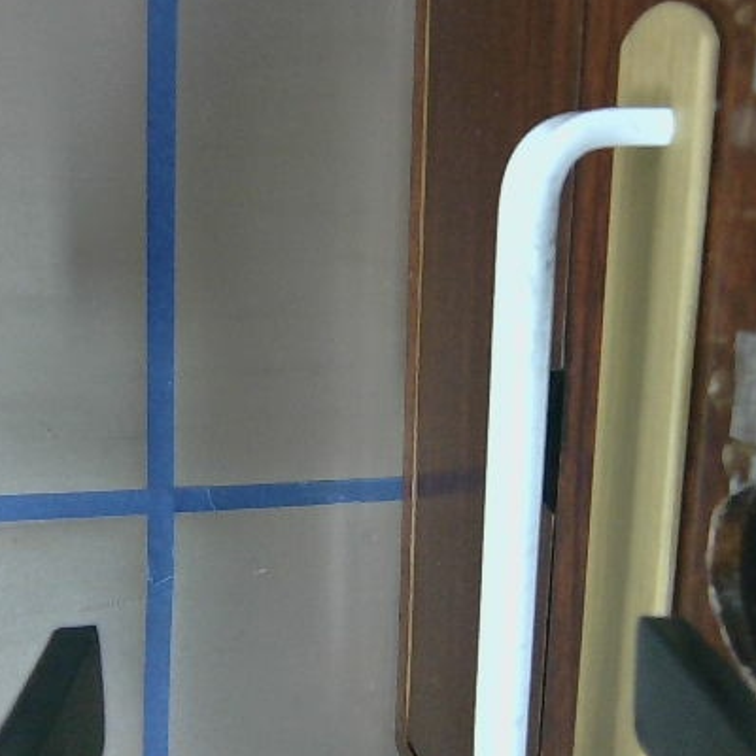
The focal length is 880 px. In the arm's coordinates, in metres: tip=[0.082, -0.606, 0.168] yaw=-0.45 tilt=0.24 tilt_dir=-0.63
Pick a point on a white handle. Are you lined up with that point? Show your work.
White handle: pixel (526, 437)
Where the gripper would land: (220, 412)
Offset right in the picture ~ 0.039 m
Offset up in the picture ~ 0.031 m (measured parallel to the ground, though from here the point appears below the landing spot)
Picture right, in the arm's axes = (cos(yaw), sin(yaw)) = (cos(-0.45), sin(-0.45)) = (0.900, -0.435)
Picture up, in the arm's axes = (-sin(yaw), cos(yaw)) = (0.435, 0.900)
Move = offset right * picture right + offset up * picture up = 0.039 * (0.900, -0.435) + 0.031 * (0.435, 0.900) = (0.049, 0.011) m
Target = tip + move = (0.082, -0.606) + (0.049, 0.011) = (0.131, -0.595) m
Distance to move = sqrt(0.049**2 + 0.011**2) = 0.050 m
Lined up (within 0.02 m)? 0.050 >= 0.02, so no
